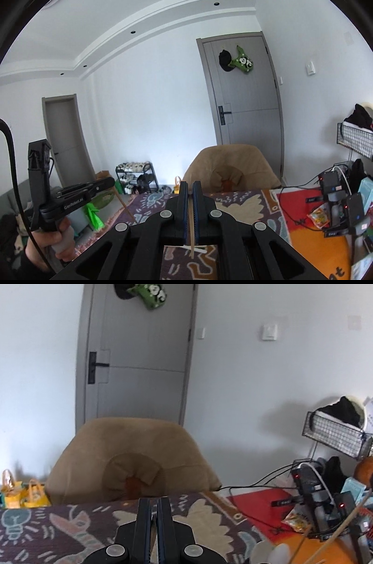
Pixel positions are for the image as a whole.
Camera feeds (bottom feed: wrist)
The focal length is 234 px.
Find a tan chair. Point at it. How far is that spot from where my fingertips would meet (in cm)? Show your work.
Where the fingertips would meet: pixel (151, 504), depth: about 13.1 cm
Tan chair: pixel (131, 460), depth: about 77.3 cm
Ahead = object depth - fingertip depth = 77.3 - 13.1 = 64.2 cm
Right of the fingertips: about -6.7 cm
Down from the fingertips: about 2.3 cm
Straight-line distance = sqrt(ahead^2 + right^2 + down^2) = sqrt(64.2^2 + (-6.7)^2 + 2.3^2) = 64.6 cm
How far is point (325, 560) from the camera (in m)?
0.406
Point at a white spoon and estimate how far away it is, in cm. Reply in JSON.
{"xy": [280, 555], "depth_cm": 26.3}
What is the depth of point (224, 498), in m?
0.667
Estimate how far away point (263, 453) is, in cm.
111.2
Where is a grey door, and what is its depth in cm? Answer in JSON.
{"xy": [139, 339], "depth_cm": 159.5}
